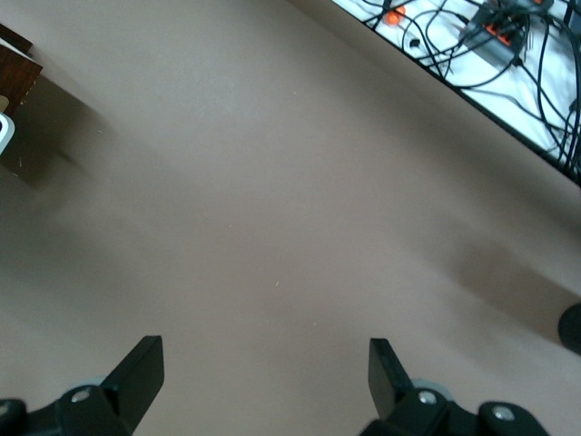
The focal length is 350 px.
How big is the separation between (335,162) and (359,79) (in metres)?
0.148

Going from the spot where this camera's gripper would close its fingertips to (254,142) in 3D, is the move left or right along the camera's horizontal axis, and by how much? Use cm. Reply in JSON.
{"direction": "left", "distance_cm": 5.5}

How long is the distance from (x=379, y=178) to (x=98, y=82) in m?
0.516

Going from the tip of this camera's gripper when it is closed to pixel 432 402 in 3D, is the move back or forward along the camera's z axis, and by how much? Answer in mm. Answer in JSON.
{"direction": "back", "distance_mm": 63}

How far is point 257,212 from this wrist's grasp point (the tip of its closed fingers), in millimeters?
460

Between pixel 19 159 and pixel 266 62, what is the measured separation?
0.464 metres

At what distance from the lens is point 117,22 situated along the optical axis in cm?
59.8

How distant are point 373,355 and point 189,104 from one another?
0.571 meters

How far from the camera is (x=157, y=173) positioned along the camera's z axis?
2.006 ft

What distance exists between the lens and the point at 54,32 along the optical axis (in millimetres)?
598

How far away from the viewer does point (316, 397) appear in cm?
63.2

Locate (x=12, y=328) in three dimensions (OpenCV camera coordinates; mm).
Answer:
(-503, 195, 624)

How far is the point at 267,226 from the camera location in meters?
0.616

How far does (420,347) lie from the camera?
24.73 inches

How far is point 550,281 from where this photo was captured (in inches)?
24.53

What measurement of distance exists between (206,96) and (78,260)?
367 millimetres

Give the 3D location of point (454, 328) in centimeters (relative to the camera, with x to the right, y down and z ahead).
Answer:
(29.0, 19.6, 62.7)

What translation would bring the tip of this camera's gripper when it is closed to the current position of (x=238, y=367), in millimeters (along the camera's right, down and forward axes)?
(-87, 206, 465)

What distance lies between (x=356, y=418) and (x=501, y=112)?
60.1cm

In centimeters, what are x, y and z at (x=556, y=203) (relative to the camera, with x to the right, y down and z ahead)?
(46.8, -2.9, 61.6)

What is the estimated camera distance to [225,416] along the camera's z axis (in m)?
0.634

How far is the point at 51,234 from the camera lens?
61.6 centimetres
